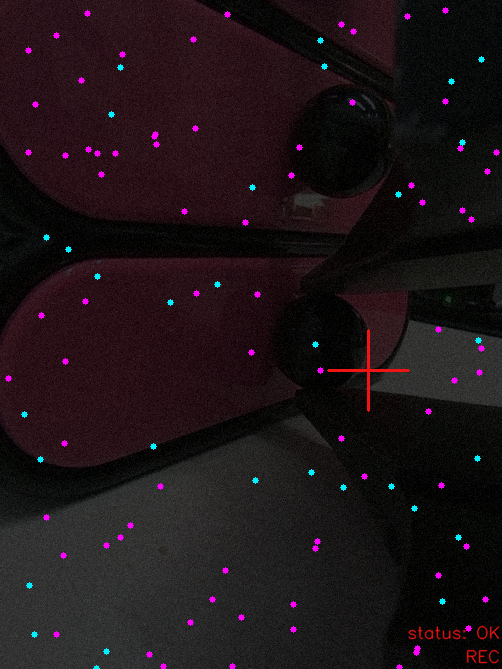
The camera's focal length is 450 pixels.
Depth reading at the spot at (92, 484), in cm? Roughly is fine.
The depth is 11 cm.
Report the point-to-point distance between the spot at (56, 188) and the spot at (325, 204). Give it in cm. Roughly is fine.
Somewhere around 9 cm.
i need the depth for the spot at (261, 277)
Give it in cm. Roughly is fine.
14 cm or so.
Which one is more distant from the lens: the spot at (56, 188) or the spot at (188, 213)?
The farther one is the spot at (188, 213).
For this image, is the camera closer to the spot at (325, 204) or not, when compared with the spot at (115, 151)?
no
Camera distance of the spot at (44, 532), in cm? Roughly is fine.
Approximately 10 cm.
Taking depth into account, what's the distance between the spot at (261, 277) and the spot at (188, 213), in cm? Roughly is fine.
approx 3 cm
